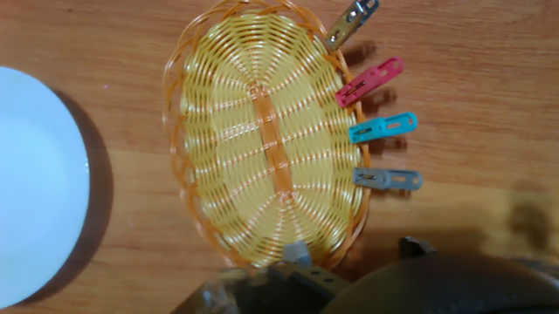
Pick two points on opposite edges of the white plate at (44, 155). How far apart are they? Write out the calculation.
Actual size ≈ 16.3 cm
Edges: (44, 85), (44, 284)
Size in the image = 284 - 85 = 199 px
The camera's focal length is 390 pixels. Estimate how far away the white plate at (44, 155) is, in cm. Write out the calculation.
Distance from the camera = focal length * actual size / size in the image = 390 * 16.3 / 199 = 31.9 cm
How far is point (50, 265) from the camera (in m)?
0.328
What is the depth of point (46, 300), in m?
0.352
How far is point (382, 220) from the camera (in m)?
0.318
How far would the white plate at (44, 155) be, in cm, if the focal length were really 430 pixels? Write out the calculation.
Distance from the camera = focal length * actual size / size in the image = 430 * 16.3 / 199 = 35.2 cm
